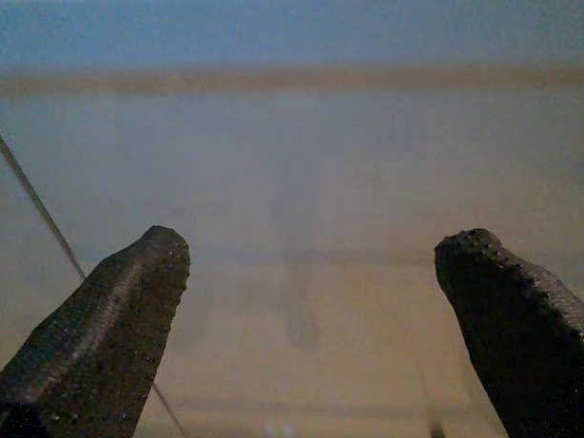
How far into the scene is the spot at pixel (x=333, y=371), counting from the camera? 359 mm
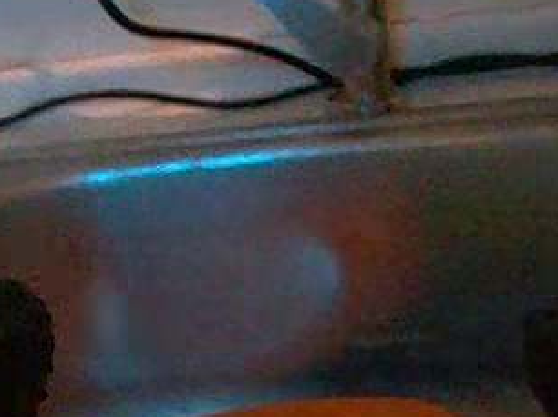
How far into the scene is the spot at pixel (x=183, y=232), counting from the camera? 387 mm
